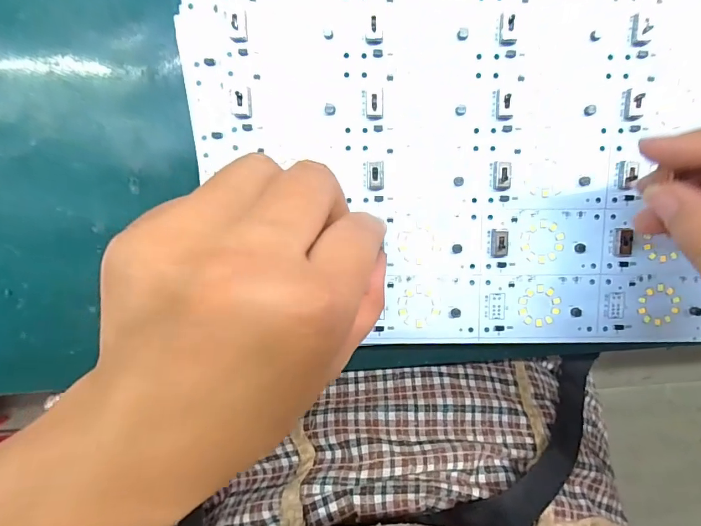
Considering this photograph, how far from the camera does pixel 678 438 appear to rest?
996mm

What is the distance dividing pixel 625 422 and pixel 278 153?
4.343ft

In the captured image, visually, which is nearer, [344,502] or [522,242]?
[522,242]

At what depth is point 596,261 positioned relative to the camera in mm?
200

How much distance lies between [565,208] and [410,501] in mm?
171

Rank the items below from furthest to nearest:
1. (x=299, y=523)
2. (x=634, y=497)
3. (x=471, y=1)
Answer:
1. (x=634, y=497)
2. (x=299, y=523)
3. (x=471, y=1)

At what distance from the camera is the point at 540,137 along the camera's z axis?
196 mm

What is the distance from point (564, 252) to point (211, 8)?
0.196 metres

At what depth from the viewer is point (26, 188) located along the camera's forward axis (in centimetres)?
24.5

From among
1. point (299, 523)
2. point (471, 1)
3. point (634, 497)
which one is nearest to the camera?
point (471, 1)

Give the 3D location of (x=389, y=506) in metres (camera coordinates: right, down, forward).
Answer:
(0.022, 0.129, 0.223)

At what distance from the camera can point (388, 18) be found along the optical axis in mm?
194

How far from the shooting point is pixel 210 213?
5.45 inches

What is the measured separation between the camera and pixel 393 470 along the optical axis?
22.2cm

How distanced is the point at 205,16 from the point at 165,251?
0.427 feet

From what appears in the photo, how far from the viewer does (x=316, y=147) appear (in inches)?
8.12

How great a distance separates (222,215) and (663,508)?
1.445 metres

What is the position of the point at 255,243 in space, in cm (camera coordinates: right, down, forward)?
(-2.7, -0.6, 13.0)

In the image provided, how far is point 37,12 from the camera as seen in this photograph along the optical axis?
0.759 ft

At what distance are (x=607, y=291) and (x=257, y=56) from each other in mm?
199

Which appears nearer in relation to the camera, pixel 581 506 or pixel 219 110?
pixel 219 110

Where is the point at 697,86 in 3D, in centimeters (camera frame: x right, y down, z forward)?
(16.0, -8.2, 18.4)
